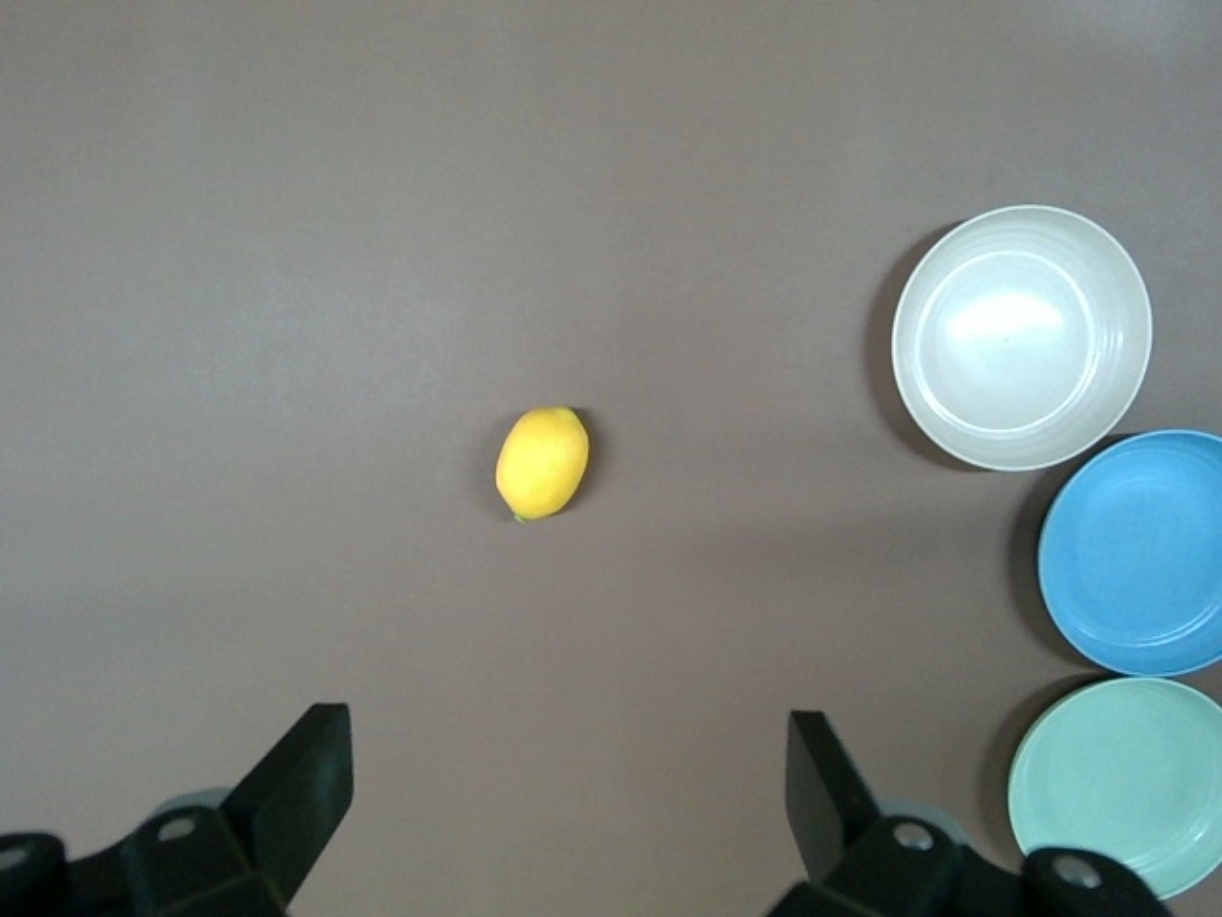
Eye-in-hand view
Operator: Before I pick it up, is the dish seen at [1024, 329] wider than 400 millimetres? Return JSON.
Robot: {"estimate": false}
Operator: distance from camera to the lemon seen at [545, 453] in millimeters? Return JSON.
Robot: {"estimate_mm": 531}
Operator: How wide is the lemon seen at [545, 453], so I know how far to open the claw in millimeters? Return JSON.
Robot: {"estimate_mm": 64}
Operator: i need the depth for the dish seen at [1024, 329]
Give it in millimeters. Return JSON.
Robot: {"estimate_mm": 570}
